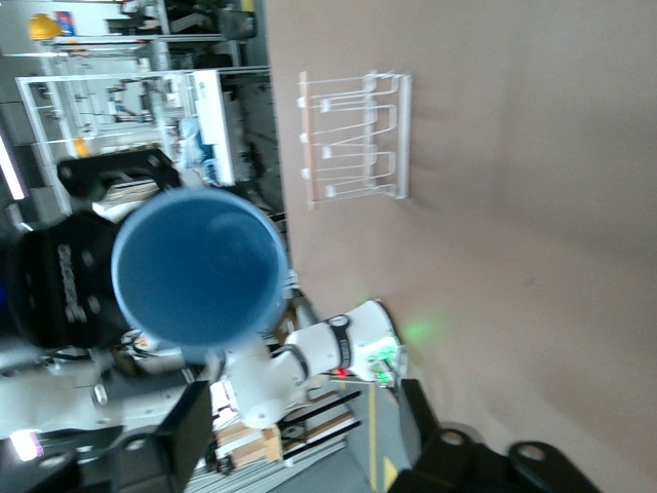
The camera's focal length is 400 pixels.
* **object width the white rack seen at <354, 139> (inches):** 8.5
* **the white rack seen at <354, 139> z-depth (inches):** 36.0
